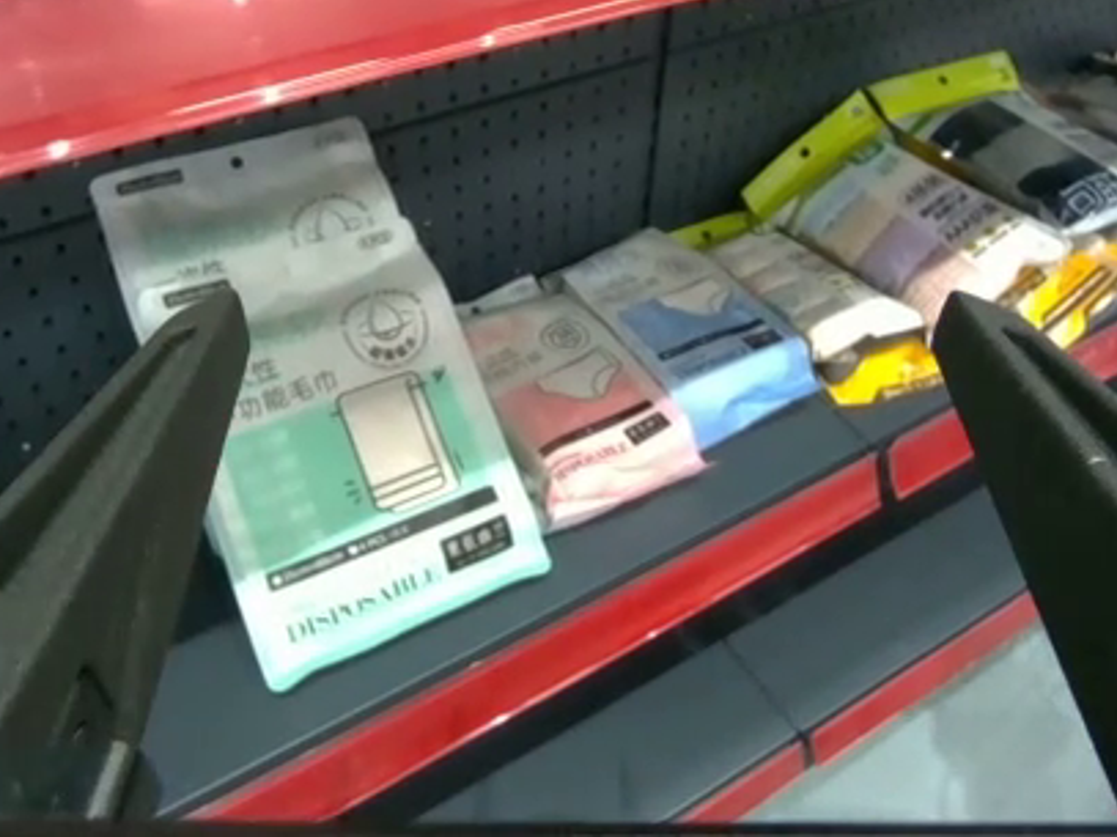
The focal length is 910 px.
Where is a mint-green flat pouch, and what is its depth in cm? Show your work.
Location: (338, 440)
Edge pixels: (271, 273), (412, 628)
Span in pixels = √((412 − 271)² + (628 − 273)²) = 382 px
Physical span ≈ 23.4 cm
Depth = focal length × physical span / span in pixels = 910 × 23.4 / 382 = 55.7 cm
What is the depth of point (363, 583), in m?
0.52
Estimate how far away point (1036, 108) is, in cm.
77.8
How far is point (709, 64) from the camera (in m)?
0.74
